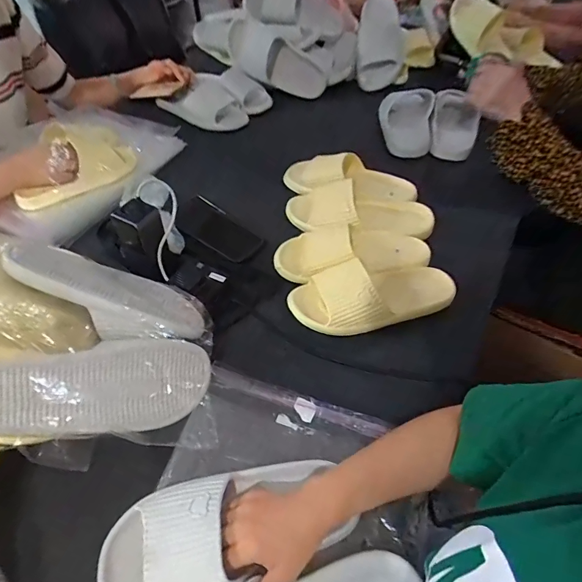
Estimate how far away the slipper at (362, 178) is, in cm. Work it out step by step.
Edges: (282, 177), (416, 189)
Physical span across the view ≈ 25.3 cm
Span in the image = √((416 − 282)² + (189 − 177)²) = 135 px
Focal length ≈ 380 px
Distance = focal length × physical span / span in the image = 380 × 25.3 / 135 = 71.2 cm
